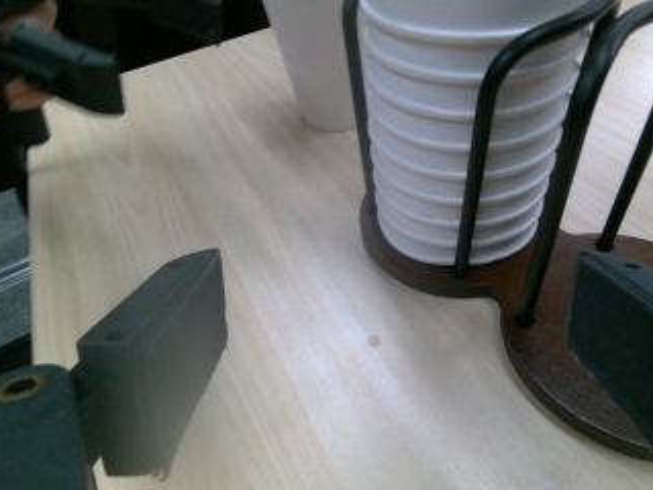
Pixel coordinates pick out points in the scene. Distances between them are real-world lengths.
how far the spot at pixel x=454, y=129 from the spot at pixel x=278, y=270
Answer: 13 cm
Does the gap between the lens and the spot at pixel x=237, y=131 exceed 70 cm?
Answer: No
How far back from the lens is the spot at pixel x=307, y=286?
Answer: 24 cm
